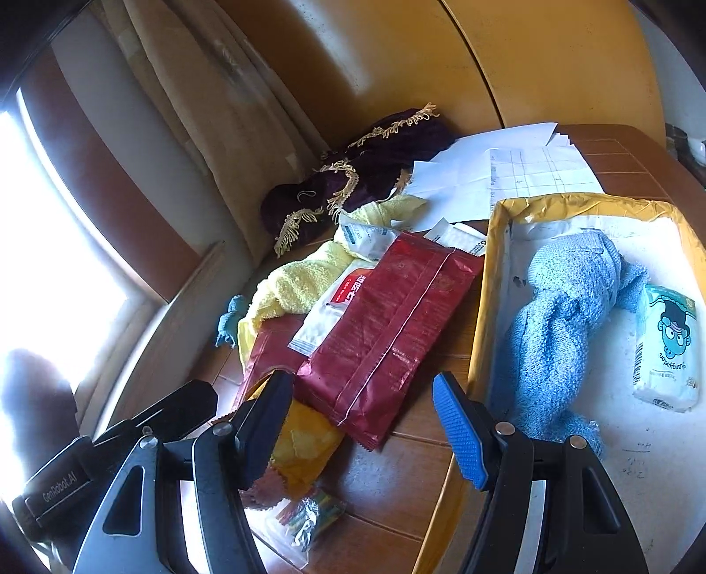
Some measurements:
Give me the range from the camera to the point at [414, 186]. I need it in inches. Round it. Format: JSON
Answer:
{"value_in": 15}
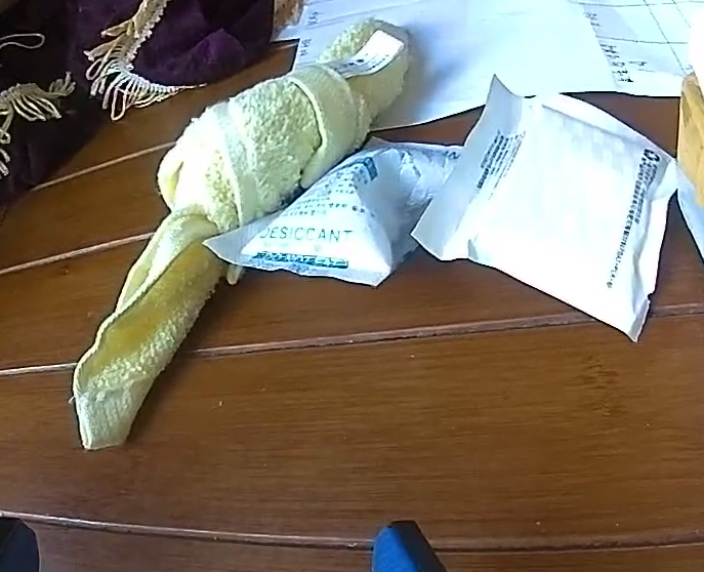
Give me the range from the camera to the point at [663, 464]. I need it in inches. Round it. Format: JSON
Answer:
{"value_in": 6}
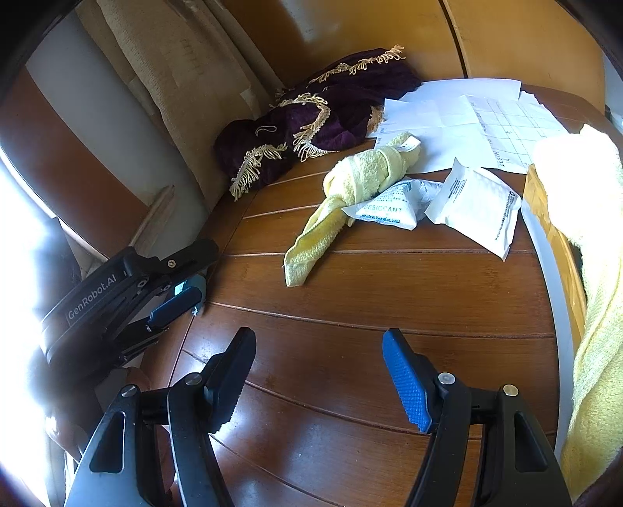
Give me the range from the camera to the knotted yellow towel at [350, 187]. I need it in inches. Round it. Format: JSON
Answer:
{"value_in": 8}
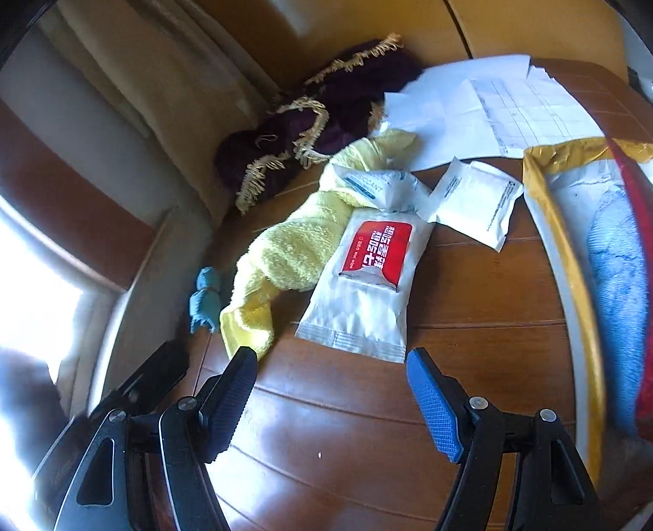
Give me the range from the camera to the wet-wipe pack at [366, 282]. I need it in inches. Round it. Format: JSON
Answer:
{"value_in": 7}
